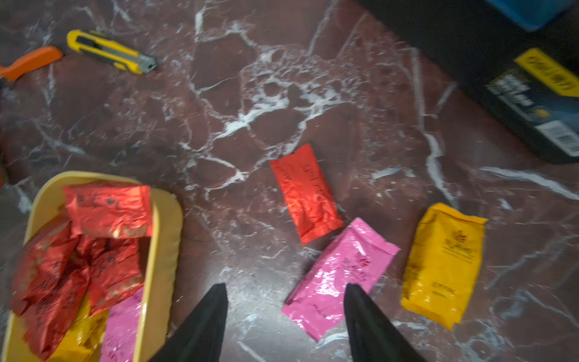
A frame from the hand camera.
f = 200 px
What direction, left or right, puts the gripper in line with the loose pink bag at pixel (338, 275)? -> right
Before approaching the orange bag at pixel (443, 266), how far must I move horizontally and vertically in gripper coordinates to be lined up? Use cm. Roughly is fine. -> right 16 cm / down 8 cm
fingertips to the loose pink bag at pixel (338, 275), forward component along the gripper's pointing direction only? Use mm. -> about 87 mm
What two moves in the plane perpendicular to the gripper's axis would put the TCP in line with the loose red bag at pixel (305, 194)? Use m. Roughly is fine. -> right 0.02 m / down 0.03 m
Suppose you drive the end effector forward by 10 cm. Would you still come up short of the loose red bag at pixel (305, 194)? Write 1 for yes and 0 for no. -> 1
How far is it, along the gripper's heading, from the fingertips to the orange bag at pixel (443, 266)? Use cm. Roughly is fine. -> about 9 cm
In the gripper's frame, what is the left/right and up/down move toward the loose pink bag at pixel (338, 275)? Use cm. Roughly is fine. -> right 6 cm / down 9 cm
